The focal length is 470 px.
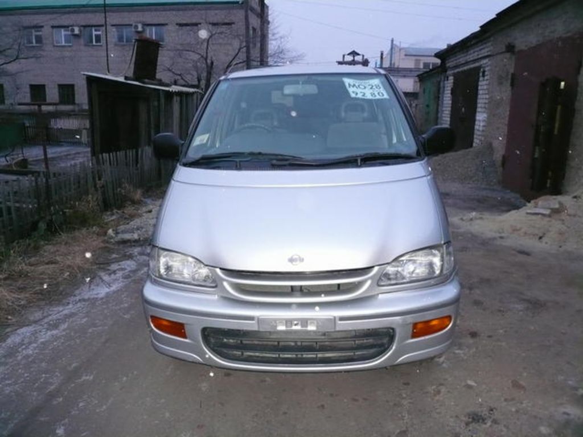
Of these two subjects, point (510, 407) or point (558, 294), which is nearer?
point (510, 407)

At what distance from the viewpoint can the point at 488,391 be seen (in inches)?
110

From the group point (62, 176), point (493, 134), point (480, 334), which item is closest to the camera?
point (480, 334)

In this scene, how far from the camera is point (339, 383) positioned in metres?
2.94

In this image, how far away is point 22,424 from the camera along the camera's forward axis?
8.53 feet

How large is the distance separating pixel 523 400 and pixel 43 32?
41.3 m

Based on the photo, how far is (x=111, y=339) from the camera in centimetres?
352

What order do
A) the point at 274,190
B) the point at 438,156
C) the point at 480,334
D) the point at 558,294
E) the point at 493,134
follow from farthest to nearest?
the point at 438,156 → the point at 493,134 → the point at 558,294 → the point at 480,334 → the point at 274,190

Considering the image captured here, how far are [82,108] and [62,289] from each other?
33.9 meters

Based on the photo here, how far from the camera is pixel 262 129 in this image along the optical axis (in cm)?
358

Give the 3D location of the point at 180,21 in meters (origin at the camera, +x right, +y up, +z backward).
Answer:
(-7.61, 13.56, -32.34)

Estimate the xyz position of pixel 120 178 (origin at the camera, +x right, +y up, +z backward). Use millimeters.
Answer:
(-2819, 654, -7781)

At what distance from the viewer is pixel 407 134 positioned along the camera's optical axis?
3.48m

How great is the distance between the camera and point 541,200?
6.82 m

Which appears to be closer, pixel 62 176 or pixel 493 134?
pixel 62 176

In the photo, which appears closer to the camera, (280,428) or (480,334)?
(280,428)

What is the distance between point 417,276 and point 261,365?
95cm

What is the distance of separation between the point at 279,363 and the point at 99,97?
288 inches

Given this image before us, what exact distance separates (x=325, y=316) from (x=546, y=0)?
8110 mm

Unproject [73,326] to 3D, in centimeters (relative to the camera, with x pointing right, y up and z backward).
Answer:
(-173, -86, -373)

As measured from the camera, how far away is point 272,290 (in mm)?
2422

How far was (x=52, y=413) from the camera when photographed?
2.69 m

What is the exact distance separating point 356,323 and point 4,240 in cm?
460
